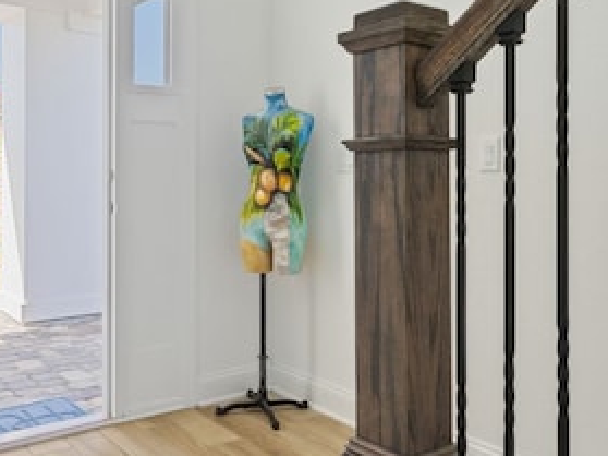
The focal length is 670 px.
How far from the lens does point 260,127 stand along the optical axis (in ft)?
9.47

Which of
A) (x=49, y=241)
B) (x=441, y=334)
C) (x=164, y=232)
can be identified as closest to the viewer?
(x=441, y=334)

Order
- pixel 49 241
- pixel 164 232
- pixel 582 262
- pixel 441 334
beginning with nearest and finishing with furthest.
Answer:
1. pixel 441 334
2. pixel 582 262
3. pixel 164 232
4. pixel 49 241

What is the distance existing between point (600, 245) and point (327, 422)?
1.43 metres

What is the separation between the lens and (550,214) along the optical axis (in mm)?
2274

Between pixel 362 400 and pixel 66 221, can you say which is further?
pixel 66 221

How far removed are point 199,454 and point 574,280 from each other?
4.92ft

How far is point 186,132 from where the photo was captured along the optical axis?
9.90 ft

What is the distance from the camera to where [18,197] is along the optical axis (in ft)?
15.3

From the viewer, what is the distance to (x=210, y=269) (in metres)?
3.15

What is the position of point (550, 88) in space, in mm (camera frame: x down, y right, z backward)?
(-457, 784, -2256)

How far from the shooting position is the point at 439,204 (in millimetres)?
1082

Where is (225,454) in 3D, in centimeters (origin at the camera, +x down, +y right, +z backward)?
(88, -32, -264)

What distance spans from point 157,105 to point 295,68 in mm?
701

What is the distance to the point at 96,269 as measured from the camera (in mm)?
5006

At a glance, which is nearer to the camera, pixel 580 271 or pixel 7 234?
pixel 580 271

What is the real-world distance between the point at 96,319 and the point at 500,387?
11.0ft

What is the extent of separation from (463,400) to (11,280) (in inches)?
173

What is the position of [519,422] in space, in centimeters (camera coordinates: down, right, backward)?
(66, 72, -242)

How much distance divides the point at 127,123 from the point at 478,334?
1.65m

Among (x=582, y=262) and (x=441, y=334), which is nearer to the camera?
(x=441, y=334)

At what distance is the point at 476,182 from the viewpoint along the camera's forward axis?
2.48 meters

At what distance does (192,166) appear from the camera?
3.05 m
